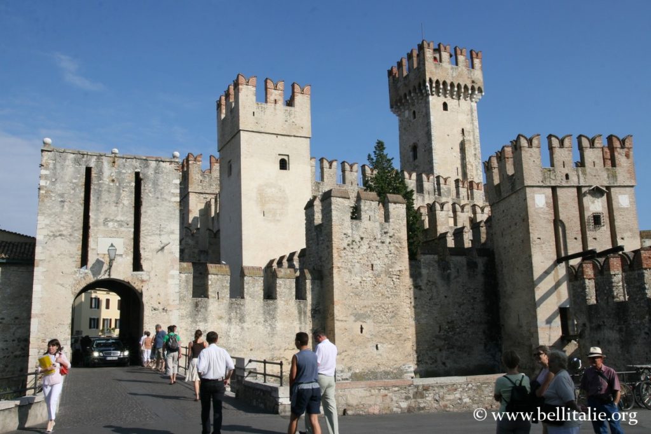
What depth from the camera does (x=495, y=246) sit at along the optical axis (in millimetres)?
26969

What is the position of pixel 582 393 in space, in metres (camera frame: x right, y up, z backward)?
(5.68, -3.91, -14.12)

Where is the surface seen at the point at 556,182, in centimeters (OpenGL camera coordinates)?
(899, 136, -2483)

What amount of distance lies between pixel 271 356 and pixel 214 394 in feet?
42.6

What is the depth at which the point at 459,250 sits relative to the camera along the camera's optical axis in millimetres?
27156

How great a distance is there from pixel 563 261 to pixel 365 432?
49.2ft

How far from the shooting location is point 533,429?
12.6 metres

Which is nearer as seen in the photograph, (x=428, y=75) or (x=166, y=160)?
(x=166, y=160)

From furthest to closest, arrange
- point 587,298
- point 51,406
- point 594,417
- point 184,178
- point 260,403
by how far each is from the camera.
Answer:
point 184,178 → point 587,298 → point 260,403 → point 51,406 → point 594,417

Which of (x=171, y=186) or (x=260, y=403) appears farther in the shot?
(x=171, y=186)

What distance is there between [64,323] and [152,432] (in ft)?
37.6

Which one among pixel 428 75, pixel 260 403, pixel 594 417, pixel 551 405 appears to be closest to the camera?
pixel 551 405

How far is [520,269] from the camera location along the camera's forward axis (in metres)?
24.9

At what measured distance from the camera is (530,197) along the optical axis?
24.5 m

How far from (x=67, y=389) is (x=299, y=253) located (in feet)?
39.2

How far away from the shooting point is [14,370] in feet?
70.5

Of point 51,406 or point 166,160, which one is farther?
point 166,160

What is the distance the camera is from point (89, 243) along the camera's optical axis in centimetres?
2211

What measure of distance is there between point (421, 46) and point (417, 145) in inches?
324

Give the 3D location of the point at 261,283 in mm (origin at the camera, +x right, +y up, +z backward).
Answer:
(-2328, -2432, -23250)

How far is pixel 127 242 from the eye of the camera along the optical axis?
22.7m

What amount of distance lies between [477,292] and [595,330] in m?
5.46

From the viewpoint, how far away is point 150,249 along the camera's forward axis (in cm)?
2277
